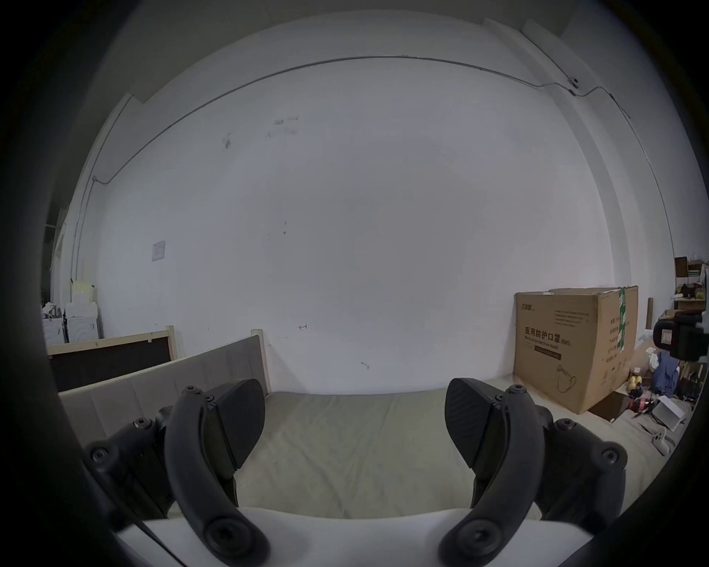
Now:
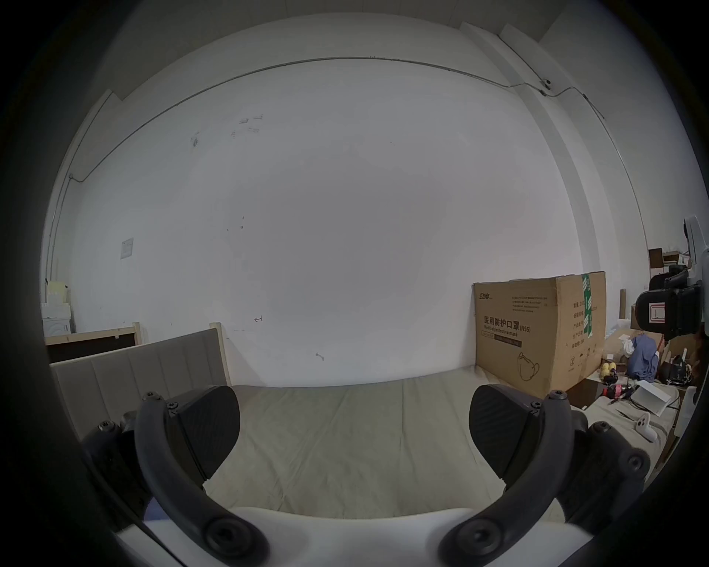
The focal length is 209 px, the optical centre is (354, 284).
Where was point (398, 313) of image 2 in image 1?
[444, 323]
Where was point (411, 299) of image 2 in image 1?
[457, 308]
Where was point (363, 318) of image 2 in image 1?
[410, 327]
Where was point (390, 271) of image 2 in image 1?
[437, 280]
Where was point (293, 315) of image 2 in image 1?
[340, 323]
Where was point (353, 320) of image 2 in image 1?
[400, 329]
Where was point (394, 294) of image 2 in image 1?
[441, 303]
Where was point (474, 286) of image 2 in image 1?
[517, 296]
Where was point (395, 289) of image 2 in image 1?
[442, 299]
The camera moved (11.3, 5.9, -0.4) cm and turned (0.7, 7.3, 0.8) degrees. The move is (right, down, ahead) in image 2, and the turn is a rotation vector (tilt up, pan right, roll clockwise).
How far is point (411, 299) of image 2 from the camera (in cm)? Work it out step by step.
In image 1: (457, 308)
Lens distortion: too large to triangulate
Estimated depth: about 111.0 cm
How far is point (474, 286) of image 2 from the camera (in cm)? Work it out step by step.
In image 1: (517, 296)
Lens distortion: too large to triangulate
Estimated depth: about 111.8 cm
